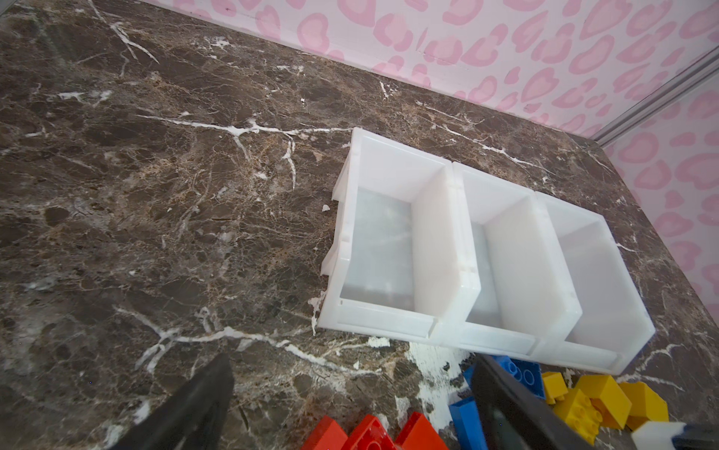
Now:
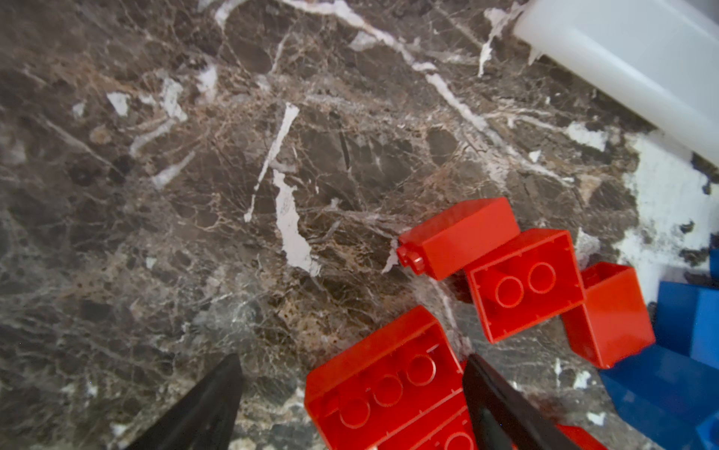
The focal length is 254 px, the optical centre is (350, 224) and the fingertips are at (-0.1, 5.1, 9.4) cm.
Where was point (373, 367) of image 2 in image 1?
out of view
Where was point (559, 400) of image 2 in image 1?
out of view
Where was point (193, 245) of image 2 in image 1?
out of view
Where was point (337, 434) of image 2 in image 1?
out of view
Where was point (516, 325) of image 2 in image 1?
out of view
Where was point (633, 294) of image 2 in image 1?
[429, 431]
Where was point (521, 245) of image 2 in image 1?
[354, 439]
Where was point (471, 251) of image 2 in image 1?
out of view
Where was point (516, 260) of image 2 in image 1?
[358, 448]
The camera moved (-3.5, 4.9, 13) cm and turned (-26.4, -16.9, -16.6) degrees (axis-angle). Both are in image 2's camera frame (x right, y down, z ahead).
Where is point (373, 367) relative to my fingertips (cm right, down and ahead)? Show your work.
Same point in image 1: out of view, so can't triangulate
Depth by eye ≈ 10.9 cm
Right of the camera ≈ 1.0 cm
Down from the camera ≈ 5.8 cm
From the fingertips = (right, down, depth) - fingertips = (1.0, 5.8, 10.9) - (-0.1, 5.1, 9.4) = (1.1, 0.7, 1.5) cm
Between the fingers? maybe
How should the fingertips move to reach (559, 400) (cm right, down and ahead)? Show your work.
Same point in image 1: out of view, so can't triangulate
Depth by eye ≈ 13.9 cm
Right of the camera ≈ 11.5 cm
Down from the camera ≈ 9.1 cm
From the fingertips = (right, down, depth) - fingertips = (11.5, 9.1, 13.9) - (-0.1, 5.1, 9.4) = (11.6, 4.0, 4.5) cm
Between the fingers? no
